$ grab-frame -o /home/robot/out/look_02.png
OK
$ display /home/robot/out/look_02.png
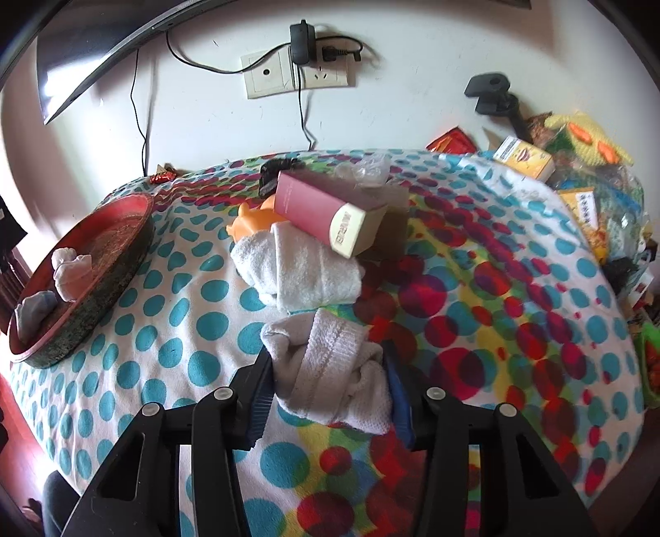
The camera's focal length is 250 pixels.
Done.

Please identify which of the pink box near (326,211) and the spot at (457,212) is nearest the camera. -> It's the pink box near (326,211).
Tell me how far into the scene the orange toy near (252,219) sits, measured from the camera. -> The orange toy near (252,219) sits about 17.0 centimeters away.
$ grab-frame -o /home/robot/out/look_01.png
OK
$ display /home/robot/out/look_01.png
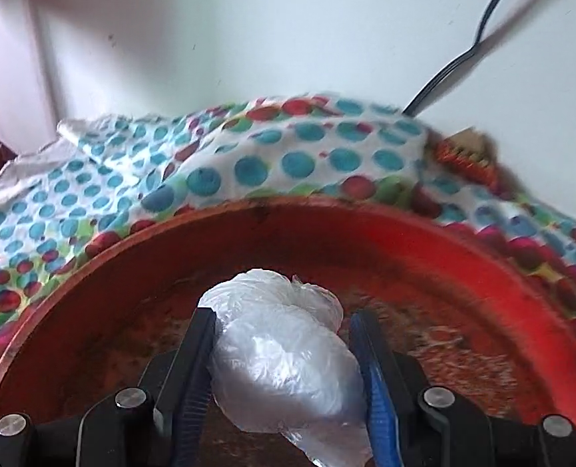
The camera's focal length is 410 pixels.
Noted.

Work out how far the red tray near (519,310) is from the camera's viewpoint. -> The red tray near (519,310) sits about 22.0 centimeters away.
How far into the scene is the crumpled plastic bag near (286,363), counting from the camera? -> Depth: 10.3 centimeters.
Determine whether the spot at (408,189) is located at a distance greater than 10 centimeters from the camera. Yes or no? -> Yes.
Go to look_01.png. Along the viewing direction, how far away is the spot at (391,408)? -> That's 7.7 centimeters.
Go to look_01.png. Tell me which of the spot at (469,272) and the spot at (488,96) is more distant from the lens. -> The spot at (488,96) is the farther one.
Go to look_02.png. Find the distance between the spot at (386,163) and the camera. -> About 23.5 centimeters.
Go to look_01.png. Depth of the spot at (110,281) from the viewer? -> It's about 20.7 centimeters away.
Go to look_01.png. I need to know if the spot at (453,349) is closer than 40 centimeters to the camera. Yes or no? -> Yes.
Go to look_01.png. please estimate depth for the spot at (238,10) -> I'd estimate 38.9 centimeters.
